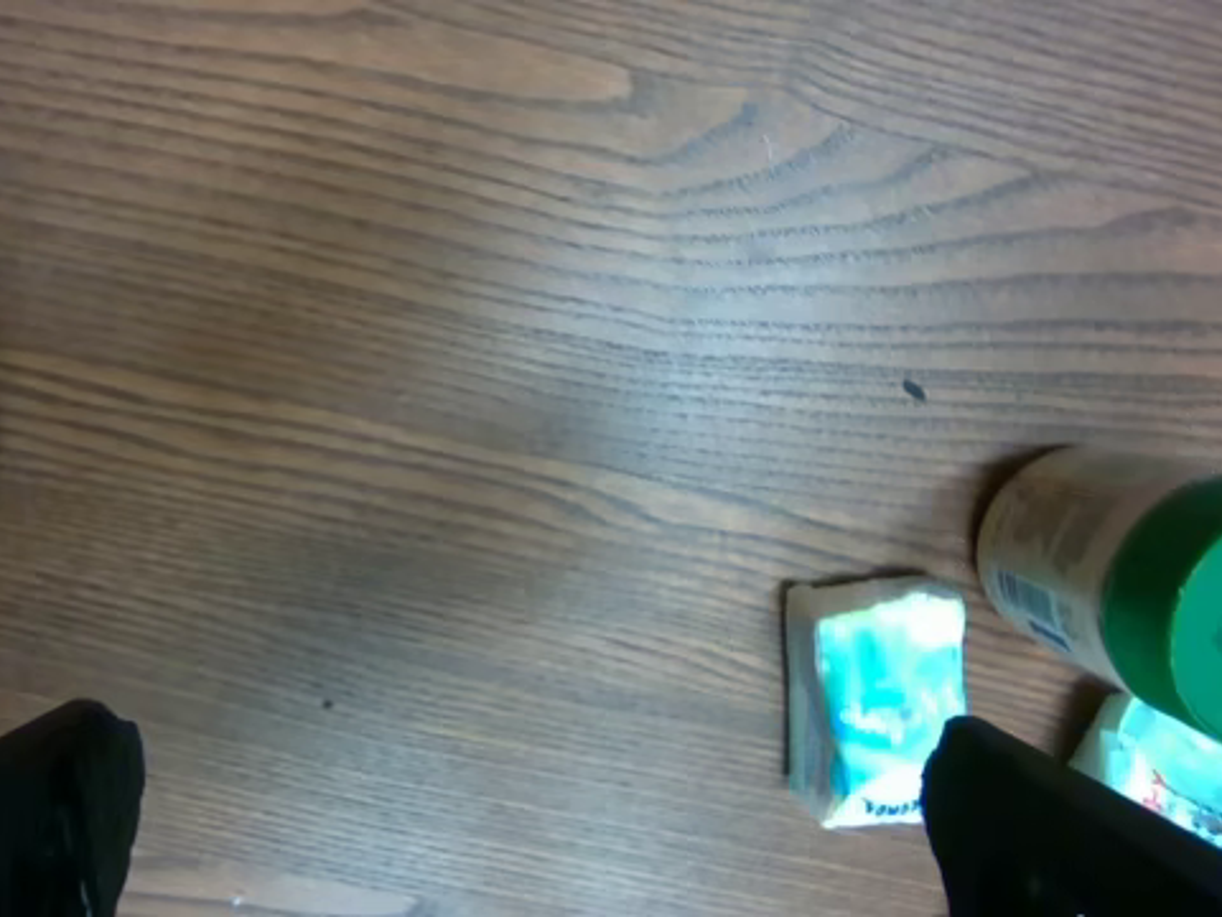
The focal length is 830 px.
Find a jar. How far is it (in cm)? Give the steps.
Location: (1154, 559)
Edge pixels: (1147, 700), (1191, 465)
Size in pixels = sqrt((1191 - 1147)**2 + (700 - 465)**2) = 239 px
Actual size ~ 6.2 cm
Depth = focal length * actual size / size in pixels = 830 * 6.2 / 239 = 21.5 cm
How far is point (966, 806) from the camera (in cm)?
8.9
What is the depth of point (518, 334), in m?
0.261
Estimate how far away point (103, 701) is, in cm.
27.6
